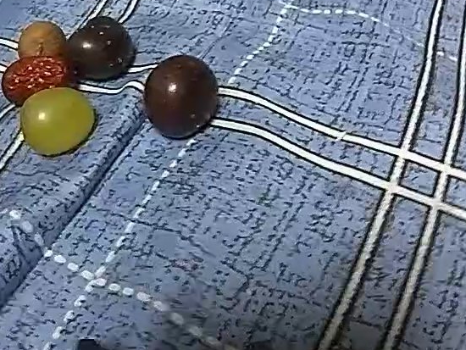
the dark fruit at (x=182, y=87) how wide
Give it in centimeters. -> 2.7
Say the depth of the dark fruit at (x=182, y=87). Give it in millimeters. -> 169
